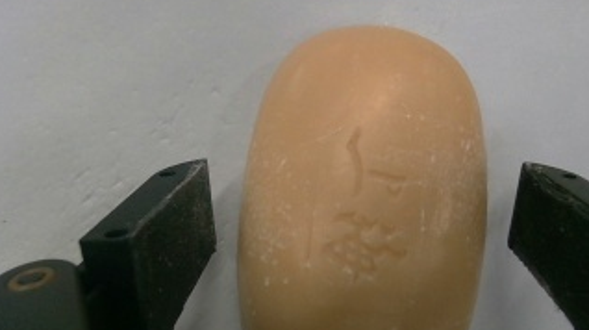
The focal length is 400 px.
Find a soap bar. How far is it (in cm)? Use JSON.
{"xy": [363, 217], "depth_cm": 8.1}
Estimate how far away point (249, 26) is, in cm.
11.8
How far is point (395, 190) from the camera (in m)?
0.082
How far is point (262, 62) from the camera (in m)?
0.117
